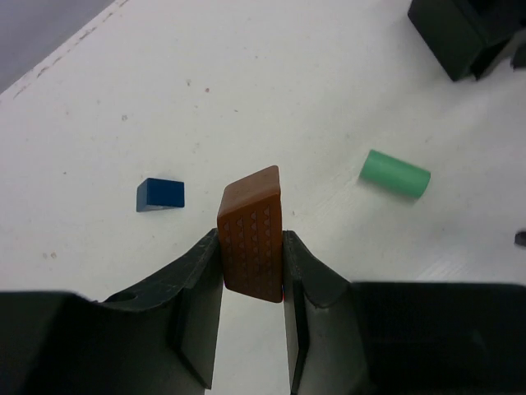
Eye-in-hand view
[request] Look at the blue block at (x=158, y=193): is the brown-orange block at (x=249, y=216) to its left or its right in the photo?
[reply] right
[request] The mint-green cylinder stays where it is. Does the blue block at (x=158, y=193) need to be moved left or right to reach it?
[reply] right
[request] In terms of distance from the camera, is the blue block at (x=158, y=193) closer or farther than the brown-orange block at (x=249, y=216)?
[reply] farther
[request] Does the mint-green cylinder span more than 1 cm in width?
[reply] yes
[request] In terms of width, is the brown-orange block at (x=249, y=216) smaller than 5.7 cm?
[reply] yes
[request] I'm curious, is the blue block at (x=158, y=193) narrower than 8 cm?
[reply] yes
